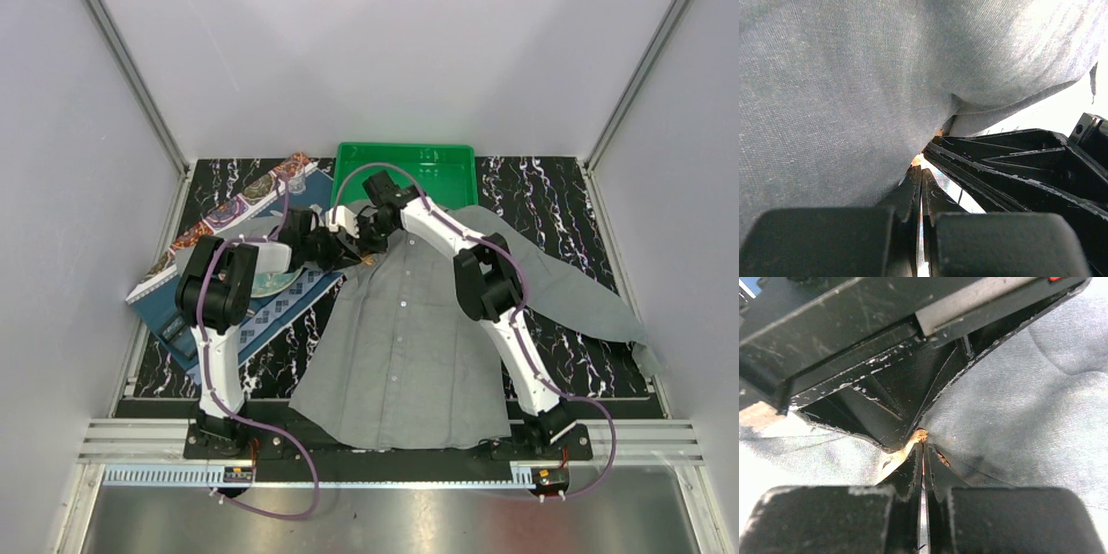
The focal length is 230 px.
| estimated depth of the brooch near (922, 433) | 6 in |
